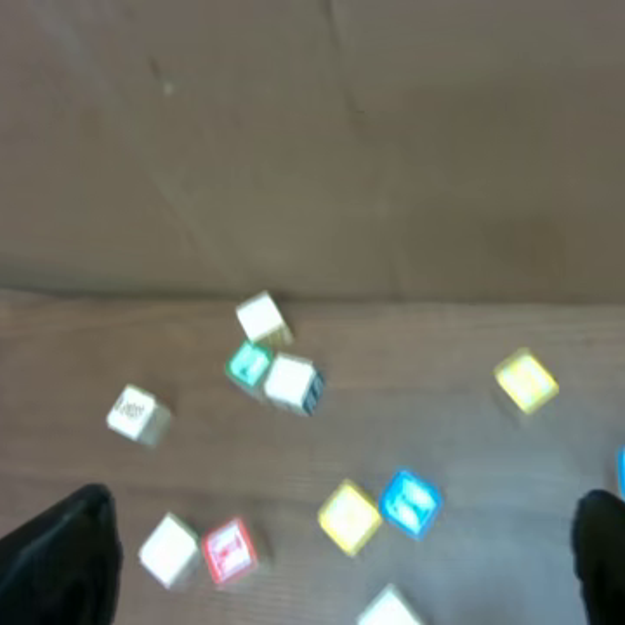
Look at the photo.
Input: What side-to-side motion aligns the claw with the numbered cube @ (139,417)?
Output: 16.6 cm to the left
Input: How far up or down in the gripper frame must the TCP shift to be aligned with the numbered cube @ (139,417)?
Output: 17.5 cm down
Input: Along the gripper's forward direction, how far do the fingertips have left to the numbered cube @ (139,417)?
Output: 27.5 cm
